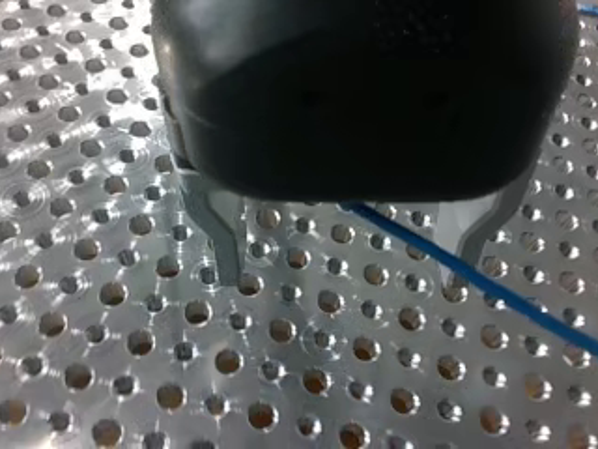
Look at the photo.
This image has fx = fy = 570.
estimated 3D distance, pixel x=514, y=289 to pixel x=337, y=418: 0.081 metres
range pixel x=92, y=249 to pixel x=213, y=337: 0.053 metres
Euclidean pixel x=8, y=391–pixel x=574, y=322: 0.186 metres
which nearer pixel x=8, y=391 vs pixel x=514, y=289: pixel x=8, y=391
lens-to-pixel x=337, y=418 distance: 0.172 metres
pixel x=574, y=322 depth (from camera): 0.199 metres
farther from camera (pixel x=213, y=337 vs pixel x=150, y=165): pixel x=150, y=165
